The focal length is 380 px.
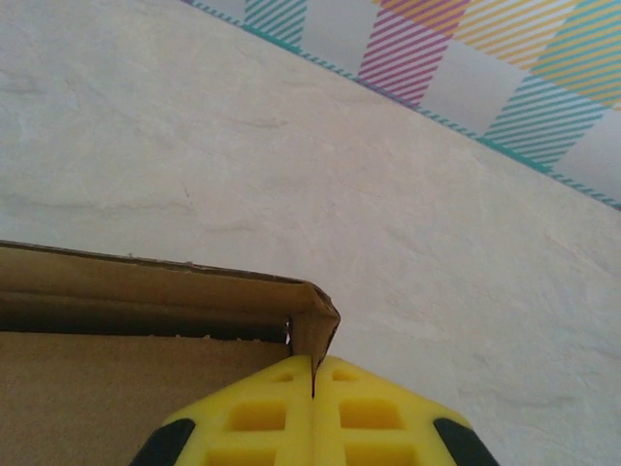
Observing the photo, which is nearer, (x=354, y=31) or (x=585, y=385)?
(x=585, y=385)

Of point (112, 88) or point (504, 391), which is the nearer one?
point (504, 391)

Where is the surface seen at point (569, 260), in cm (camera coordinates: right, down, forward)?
(25.5, 2.5, 36.5)

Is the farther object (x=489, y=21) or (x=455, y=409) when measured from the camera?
(x=489, y=21)

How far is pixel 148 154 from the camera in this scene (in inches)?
13.79

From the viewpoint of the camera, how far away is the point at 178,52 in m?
0.442

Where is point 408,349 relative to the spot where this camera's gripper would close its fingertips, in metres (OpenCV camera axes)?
(0.076, 0.052, 0.195)

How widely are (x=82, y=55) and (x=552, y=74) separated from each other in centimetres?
49.7

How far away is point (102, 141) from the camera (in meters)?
0.350

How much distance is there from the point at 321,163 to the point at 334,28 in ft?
0.654

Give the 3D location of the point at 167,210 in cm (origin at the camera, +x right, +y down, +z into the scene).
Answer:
(-11.7, -2.0, 32.0)

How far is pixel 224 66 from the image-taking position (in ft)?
1.449

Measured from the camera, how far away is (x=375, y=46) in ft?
1.488

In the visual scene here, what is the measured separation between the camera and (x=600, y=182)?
0.438m

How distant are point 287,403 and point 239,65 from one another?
1.471 ft

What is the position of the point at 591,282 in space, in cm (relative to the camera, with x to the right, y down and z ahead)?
(26.8, 4.6, 35.4)

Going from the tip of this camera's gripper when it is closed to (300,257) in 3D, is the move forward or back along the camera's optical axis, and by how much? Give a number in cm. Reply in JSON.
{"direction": "forward", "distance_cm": 22.4}

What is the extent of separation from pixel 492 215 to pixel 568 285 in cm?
9.2

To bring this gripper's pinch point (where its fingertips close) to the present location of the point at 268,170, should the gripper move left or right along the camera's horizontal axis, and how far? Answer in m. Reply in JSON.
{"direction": "left", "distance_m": 0.037}

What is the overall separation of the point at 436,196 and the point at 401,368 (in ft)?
0.596

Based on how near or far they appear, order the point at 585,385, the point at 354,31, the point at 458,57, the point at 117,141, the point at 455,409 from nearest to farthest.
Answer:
the point at 455,409, the point at 585,385, the point at 117,141, the point at 458,57, the point at 354,31

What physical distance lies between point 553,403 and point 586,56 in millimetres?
320

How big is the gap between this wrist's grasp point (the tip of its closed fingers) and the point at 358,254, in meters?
0.240

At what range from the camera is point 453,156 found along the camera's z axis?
42.1cm

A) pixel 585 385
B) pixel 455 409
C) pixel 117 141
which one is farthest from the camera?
pixel 117 141

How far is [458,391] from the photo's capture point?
276 millimetres

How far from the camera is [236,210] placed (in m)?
0.332
